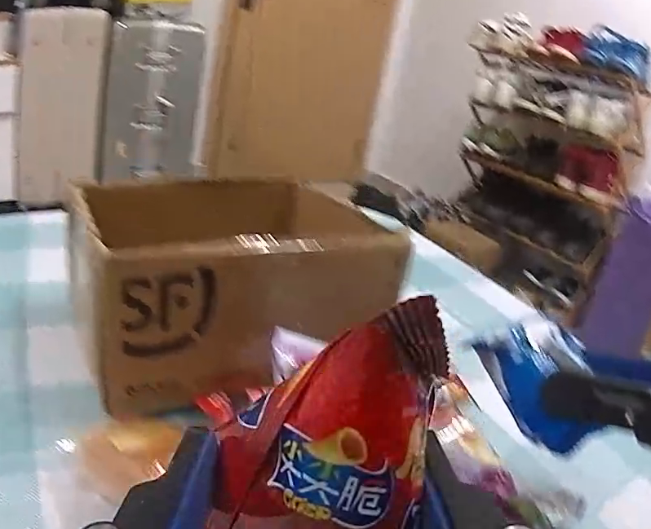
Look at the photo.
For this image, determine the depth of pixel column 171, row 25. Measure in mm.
1917 millimetres
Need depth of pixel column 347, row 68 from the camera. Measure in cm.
306.9 centimetres
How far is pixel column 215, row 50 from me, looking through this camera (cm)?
257.5 centimetres
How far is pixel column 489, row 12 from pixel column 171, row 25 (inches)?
69.0 inches
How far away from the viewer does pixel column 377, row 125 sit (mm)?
3420 millimetres
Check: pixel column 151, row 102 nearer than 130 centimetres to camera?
No
